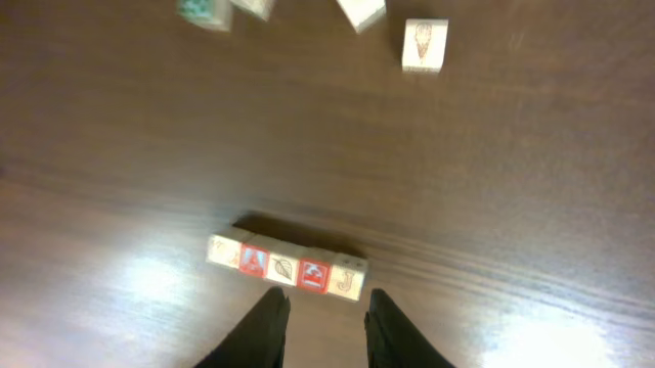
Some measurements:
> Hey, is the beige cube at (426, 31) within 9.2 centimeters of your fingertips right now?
No.
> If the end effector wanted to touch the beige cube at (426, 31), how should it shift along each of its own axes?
Right: 7.4 centimeters; up: 7.2 centimeters; forward: 19.8 centimeters.
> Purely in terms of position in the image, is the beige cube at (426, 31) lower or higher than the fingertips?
Higher.
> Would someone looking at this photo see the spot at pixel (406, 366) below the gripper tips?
Yes.
